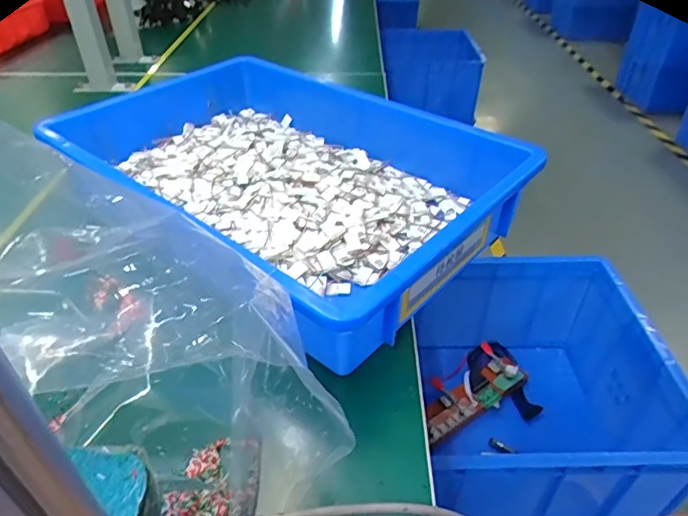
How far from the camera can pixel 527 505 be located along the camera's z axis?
0.753m

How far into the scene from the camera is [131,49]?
891 mm

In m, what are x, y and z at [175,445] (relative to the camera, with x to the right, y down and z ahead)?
(-0.107, 0.119, 0.326)

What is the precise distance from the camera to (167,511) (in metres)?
0.285

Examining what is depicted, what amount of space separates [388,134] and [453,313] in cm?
54.3

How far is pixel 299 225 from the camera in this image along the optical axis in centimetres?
47.5

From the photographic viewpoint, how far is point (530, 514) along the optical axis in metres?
0.758

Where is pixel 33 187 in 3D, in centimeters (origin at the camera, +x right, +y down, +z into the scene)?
(-29.0, -6.6, 48.1)

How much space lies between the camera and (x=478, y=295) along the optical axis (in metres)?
0.992

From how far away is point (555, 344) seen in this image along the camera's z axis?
1066mm

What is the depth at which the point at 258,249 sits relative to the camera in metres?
0.456

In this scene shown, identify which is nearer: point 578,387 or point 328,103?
point 328,103

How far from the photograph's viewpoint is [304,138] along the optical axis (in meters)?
0.644

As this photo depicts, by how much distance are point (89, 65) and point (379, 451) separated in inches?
28.81

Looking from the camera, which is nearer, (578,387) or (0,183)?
(0,183)

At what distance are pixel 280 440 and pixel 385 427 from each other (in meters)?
0.071

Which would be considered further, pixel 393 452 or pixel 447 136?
pixel 447 136

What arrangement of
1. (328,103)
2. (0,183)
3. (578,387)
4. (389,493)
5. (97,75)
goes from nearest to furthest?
(389,493)
(0,183)
(328,103)
(97,75)
(578,387)

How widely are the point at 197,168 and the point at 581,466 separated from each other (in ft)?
1.922

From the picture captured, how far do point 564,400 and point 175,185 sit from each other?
79.9 centimetres

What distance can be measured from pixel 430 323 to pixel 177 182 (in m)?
0.635

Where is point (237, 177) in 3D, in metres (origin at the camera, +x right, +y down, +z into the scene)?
(-0.118, -0.089, 0.569)

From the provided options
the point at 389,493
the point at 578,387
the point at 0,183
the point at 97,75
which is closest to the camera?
the point at 389,493
